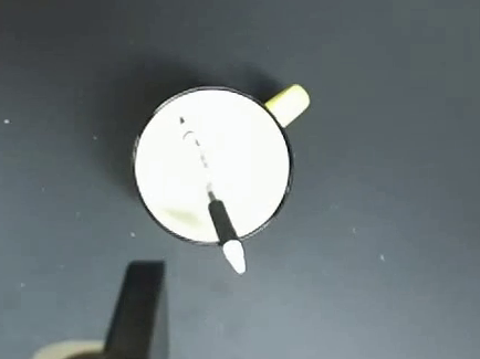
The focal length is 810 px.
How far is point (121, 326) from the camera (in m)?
0.131
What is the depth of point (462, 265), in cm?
59.4
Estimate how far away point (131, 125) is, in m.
0.561
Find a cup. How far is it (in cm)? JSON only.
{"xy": [211, 146], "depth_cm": 48.7}
